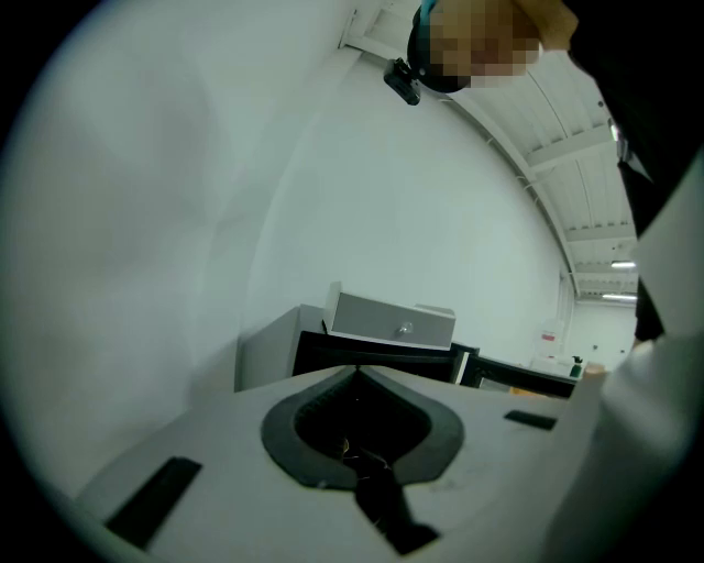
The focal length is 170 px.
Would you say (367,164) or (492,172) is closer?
(367,164)

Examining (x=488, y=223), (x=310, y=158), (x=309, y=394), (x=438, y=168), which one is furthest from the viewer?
(x=488, y=223)

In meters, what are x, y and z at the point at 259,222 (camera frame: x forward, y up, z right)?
(0.491, 0.191, -0.312)

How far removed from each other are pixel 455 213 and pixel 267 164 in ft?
3.106

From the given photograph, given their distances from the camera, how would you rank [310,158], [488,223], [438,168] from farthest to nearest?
[488,223]
[438,168]
[310,158]

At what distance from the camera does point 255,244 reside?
0.490m

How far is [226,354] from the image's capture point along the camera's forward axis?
45.3cm

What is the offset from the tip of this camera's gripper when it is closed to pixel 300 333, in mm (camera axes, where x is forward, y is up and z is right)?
(120, -25, -84)

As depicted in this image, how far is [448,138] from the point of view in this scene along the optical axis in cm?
82.5

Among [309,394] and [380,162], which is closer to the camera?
[309,394]

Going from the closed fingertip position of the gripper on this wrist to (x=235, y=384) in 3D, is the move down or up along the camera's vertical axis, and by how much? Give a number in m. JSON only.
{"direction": "down", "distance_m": 0.325}

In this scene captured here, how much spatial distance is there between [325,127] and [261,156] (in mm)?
328

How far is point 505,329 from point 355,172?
1503mm

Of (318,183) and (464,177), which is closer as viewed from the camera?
(318,183)

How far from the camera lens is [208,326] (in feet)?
1.415

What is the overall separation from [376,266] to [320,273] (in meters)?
0.226

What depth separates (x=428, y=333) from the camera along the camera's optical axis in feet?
0.915

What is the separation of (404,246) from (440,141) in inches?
32.18

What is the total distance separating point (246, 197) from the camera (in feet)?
1.549

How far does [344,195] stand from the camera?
614 mm

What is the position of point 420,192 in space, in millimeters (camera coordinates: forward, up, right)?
(733, 432, 333)

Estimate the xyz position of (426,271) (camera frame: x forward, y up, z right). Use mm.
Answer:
(743, 43, 343)

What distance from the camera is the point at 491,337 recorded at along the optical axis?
3.071 ft

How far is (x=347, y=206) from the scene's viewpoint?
61.7 centimetres

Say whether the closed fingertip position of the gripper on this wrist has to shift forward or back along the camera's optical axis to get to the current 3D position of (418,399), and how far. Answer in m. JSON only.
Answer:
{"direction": "back", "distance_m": 0.048}

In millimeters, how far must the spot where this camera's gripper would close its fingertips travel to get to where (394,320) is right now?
161

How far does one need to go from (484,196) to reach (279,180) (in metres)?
1.280
